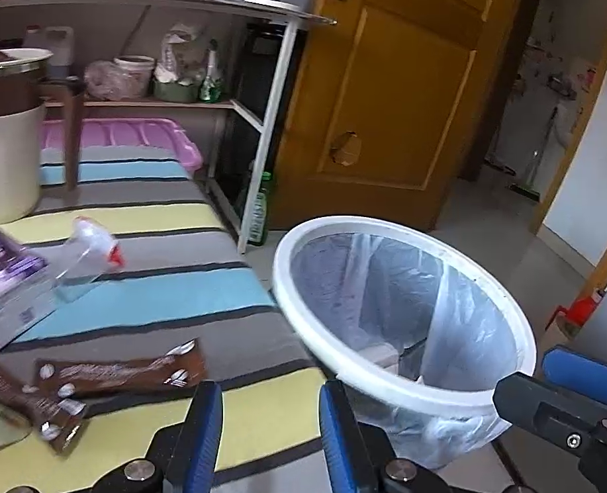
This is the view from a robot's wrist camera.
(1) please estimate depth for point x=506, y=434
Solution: ~0.818 m.
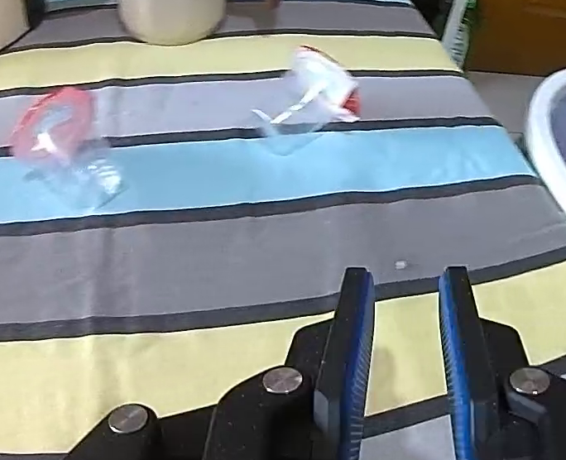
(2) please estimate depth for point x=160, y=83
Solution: ~0.282 m.
